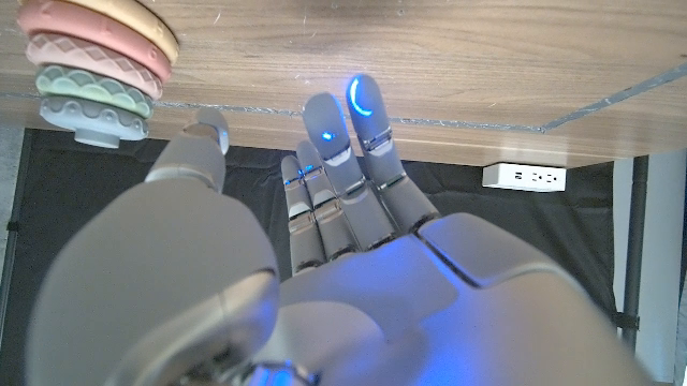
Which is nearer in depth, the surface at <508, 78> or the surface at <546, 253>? the surface at <508, 78>
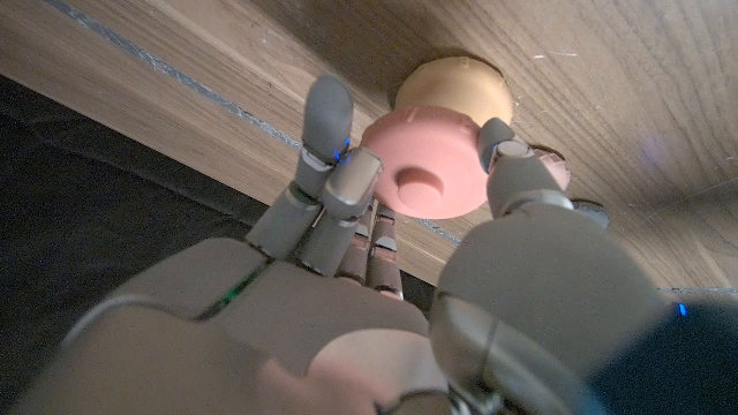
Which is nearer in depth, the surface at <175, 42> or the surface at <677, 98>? the surface at <677, 98>
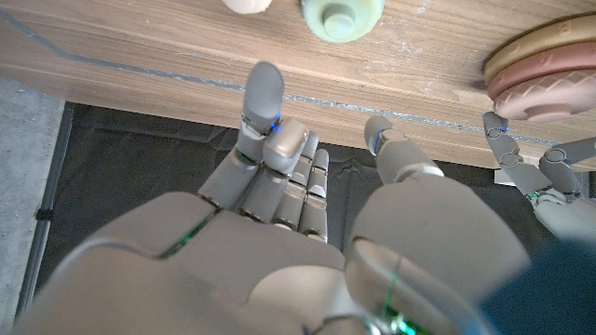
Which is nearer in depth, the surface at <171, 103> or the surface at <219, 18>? the surface at <219, 18>
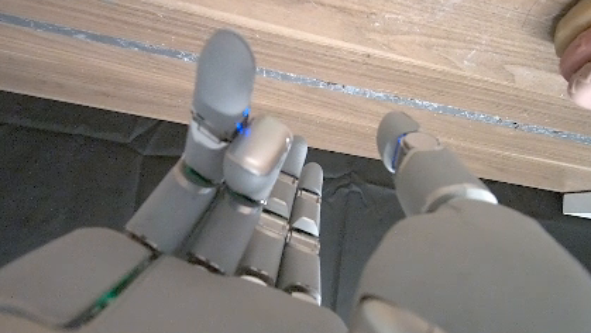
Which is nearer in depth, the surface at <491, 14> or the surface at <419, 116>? the surface at <491, 14>
